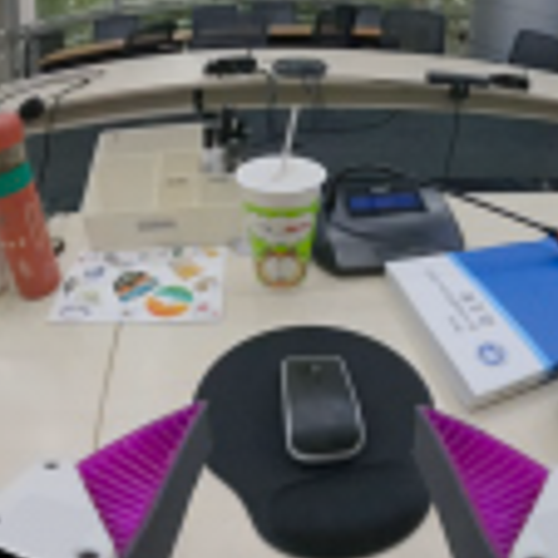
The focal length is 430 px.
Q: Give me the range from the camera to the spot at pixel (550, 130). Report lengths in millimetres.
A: 1940 millimetres.
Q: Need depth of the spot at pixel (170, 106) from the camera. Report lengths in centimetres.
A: 147.2 centimetres.
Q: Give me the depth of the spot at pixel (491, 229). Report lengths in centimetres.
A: 60.6 centimetres.
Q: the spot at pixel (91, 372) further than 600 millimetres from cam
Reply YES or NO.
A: NO.
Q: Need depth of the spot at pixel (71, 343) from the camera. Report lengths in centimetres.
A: 42.5 centimetres.
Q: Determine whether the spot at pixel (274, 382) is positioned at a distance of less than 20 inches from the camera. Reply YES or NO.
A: YES.
